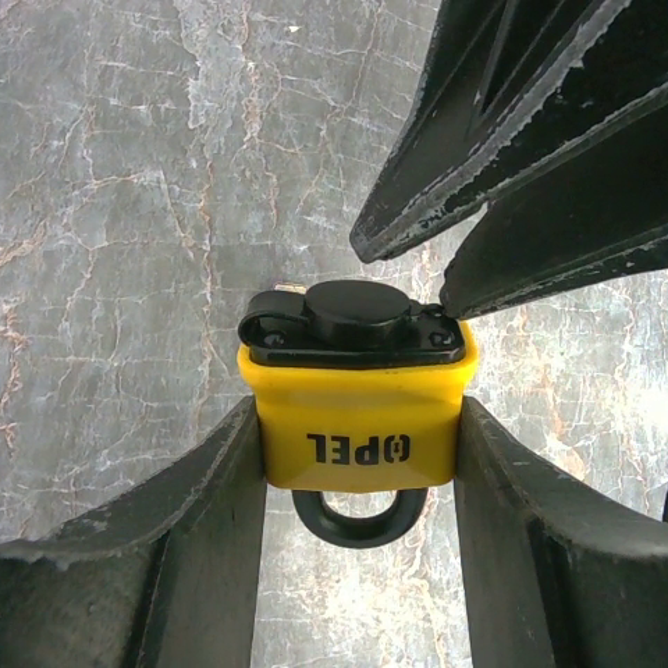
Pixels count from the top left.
Q1. Depth to the little yellow padlock, please. Tell me briefly.
A1. Roughly 4.7 inches.

Q2. Set the gripper width for the little yellow padlock: how wide is it? Tell me briefly.
A2. It measures about 1.6 inches.

